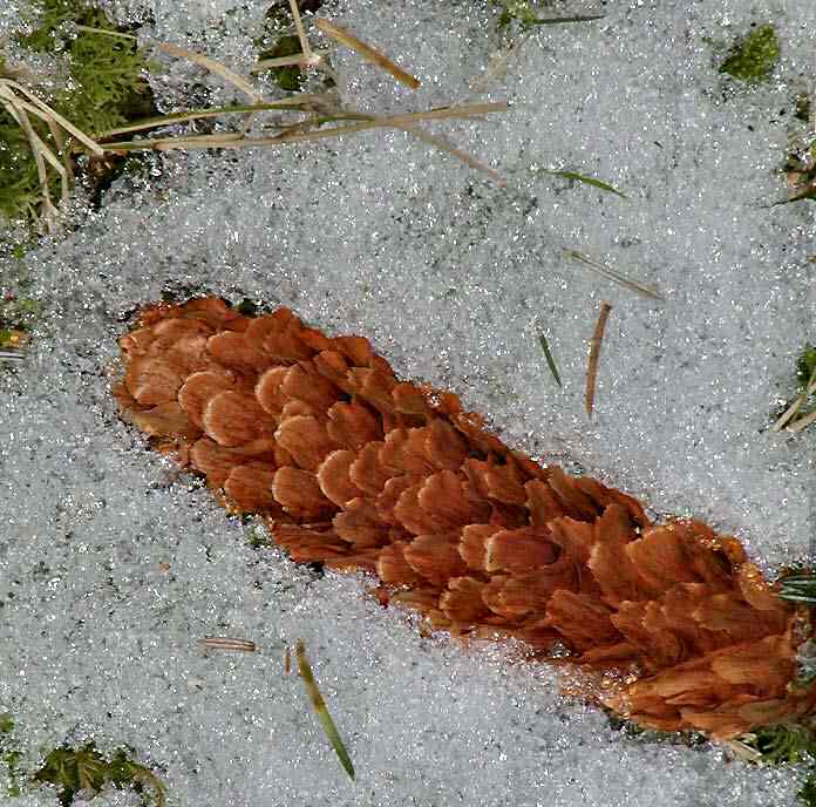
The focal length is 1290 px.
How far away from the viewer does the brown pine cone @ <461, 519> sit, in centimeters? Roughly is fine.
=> approximately 19 centimeters
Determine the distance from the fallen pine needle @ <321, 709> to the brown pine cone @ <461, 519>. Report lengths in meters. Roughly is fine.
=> approximately 0.05 meters
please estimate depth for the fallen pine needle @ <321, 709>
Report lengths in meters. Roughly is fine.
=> approximately 0.21 meters
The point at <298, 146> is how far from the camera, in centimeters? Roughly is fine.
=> approximately 21 centimeters
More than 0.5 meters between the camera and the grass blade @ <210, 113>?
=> no
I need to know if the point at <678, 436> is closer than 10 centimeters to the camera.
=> no
